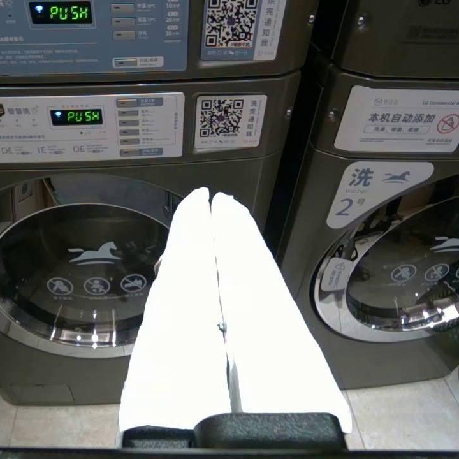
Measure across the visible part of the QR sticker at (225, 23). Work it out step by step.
Real size ≈ 6.1 cm
Endpoints: (206, 23), (255, 23)
Size in the image = 255 − 206 = 49 px
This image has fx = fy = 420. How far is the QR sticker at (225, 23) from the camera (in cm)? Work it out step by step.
Depth = focal length × real size ÷ size in the image = 420 × 6.1 ÷ 49 = 52.3 cm
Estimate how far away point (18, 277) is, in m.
0.843
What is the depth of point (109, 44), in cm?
51.3
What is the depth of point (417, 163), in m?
0.681
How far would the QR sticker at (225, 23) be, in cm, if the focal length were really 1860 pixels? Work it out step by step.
Depth = focal length × real size ÷ size in the image = 1860 × 6.1 ÷ 49 = 231.6 cm
